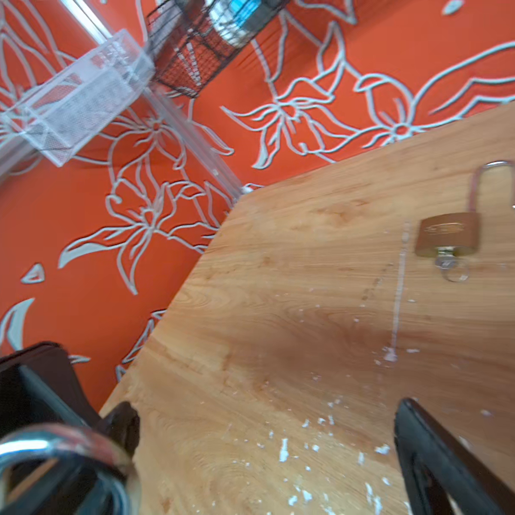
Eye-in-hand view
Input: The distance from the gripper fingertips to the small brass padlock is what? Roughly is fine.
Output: 296 millimeters
